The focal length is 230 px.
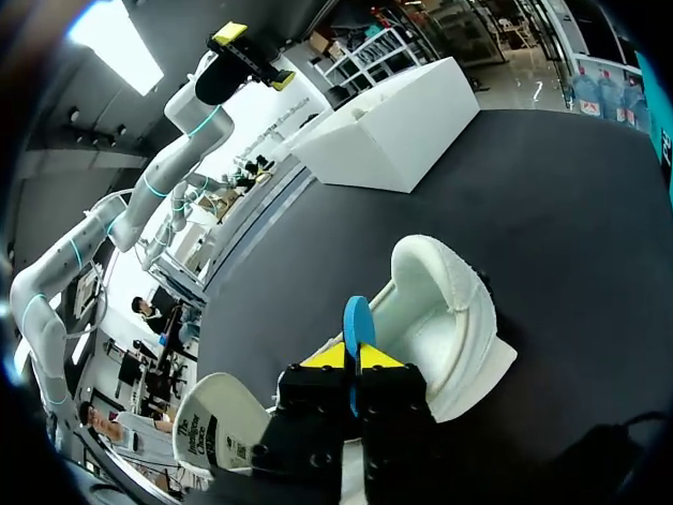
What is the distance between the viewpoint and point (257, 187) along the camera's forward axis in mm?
1969

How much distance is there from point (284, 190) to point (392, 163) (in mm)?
847

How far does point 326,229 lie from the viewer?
448 millimetres

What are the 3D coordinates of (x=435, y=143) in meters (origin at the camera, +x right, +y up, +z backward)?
(0.164, 0.188, -0.324)

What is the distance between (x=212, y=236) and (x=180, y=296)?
239.2 cm

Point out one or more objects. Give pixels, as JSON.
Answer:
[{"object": "insole", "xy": [358, 316]}, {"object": "shoe", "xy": [450, 320]}]

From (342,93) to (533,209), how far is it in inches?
179.39

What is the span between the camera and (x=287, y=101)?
146.65 inches

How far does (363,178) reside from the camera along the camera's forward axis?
41.4cm

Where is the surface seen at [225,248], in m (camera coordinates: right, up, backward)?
(-0.646, 0.029, -1.199)

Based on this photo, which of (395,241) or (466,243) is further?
(395,241)

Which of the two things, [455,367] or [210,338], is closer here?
[455,367]

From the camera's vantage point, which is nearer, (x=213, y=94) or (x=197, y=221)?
(x=213, y=94)

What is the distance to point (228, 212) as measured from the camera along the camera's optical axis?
3855 mm

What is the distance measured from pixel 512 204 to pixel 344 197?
350 mm

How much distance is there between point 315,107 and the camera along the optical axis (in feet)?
12.686

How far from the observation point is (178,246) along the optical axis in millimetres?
3785

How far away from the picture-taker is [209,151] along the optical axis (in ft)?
1.368
